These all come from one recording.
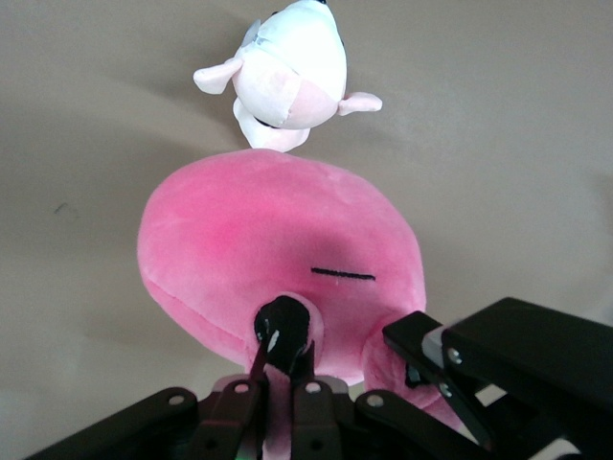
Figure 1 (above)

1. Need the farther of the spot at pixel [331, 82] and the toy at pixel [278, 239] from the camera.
I'd go with the spot at pixel [331, 82].
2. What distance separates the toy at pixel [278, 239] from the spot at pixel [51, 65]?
roughly 0.403 meters
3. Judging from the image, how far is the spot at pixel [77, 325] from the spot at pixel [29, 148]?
0.238 meters
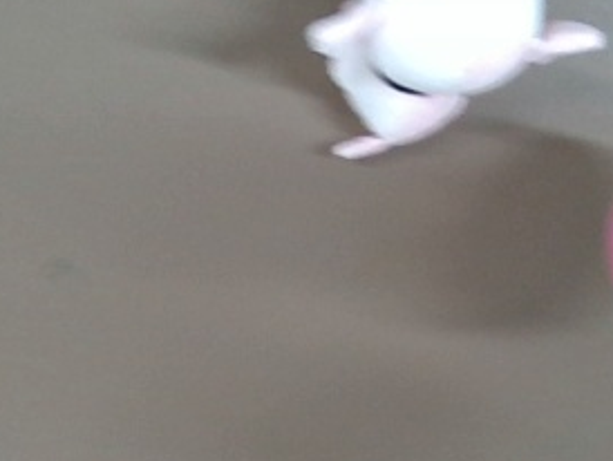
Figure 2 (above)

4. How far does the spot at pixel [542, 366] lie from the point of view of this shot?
I'd say 0.702 meters.
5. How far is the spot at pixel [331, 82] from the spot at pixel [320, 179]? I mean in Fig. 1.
~0.158 meters
